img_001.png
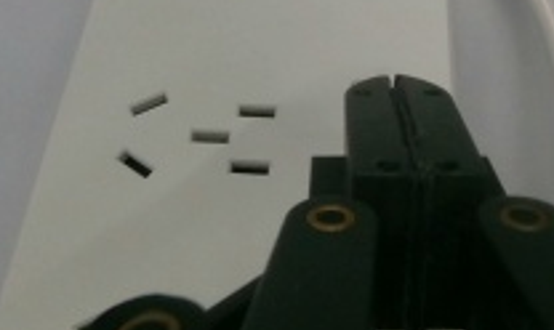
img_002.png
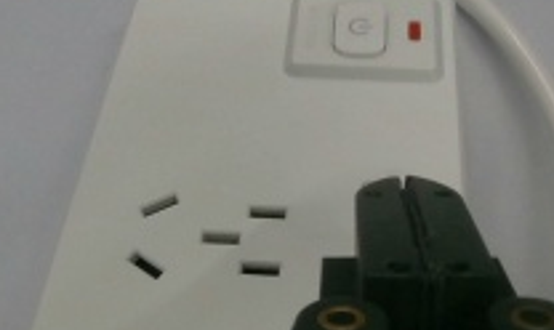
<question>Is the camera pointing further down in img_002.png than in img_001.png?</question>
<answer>no</answer>
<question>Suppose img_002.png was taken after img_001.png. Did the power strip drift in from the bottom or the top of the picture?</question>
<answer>the top</answer>
